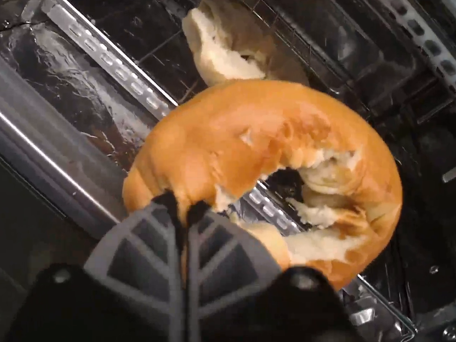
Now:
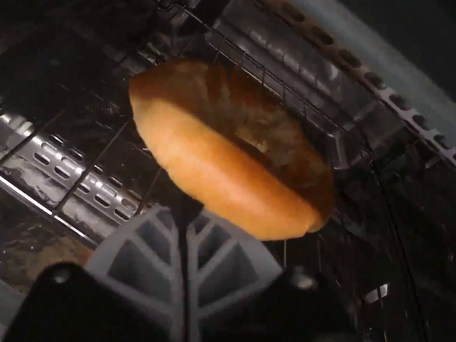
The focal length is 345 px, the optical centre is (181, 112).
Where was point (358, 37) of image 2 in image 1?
out of view
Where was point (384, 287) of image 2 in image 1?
hidden
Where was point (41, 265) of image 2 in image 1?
[65, 110]
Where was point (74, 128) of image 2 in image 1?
[104, 18]
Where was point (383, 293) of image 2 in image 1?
hidden
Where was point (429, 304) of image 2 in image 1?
[407, 231]
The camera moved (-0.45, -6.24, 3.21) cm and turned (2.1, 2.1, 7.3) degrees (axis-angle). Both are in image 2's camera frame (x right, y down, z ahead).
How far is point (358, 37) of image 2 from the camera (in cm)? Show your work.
Same point in image 1: out of view, so can't triangulate
Estimated depth ≈ 6.3 cm
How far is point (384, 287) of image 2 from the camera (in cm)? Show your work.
Same point in image 1: hidden, so can't triangulate
Estimated depth ≈ 27.3 cm
